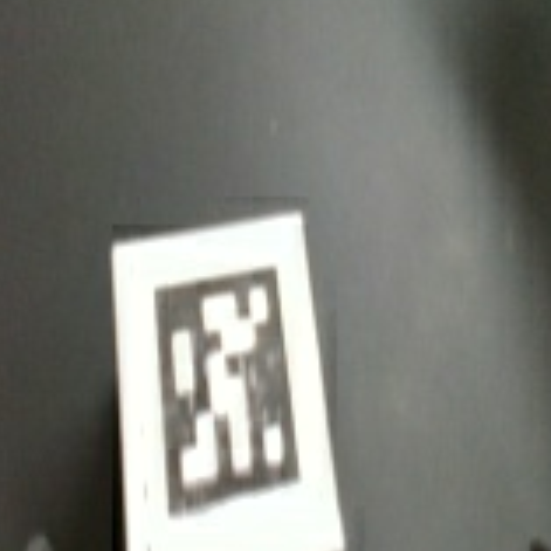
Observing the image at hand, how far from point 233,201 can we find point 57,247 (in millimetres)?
37

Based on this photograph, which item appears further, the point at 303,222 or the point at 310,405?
the point at 303,222

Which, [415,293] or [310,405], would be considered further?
[415,293]

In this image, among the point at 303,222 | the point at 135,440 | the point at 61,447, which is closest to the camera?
the point at 135,440

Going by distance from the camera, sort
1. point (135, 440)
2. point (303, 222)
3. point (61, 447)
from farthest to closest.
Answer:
point (303, 222), point (61, 447), point (135, 440)

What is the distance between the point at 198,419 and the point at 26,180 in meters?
0.059

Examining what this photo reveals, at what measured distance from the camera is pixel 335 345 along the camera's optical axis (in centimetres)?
11.9

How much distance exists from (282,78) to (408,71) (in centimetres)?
3.3

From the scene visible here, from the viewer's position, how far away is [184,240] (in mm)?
86

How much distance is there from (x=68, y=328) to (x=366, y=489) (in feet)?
0.206

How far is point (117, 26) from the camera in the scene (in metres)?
0.128

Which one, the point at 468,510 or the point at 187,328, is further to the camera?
the point at 468,510

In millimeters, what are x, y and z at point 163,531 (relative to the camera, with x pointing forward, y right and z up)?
(75, -15, -20)

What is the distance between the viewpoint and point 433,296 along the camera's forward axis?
127 mm

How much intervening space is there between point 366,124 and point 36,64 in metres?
0.076

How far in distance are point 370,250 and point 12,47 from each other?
0.274 feet

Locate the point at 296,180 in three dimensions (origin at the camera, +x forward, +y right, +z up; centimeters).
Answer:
(12.7, 0.5, 1.2)

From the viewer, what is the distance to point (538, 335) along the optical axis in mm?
130

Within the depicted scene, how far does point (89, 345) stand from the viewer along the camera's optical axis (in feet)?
0.358

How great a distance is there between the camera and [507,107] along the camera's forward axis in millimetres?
144

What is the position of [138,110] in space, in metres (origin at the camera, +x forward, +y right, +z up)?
(0.124, -0.031, 0.021)

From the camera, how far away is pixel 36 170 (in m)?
0.116

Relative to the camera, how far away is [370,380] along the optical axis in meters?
0.119
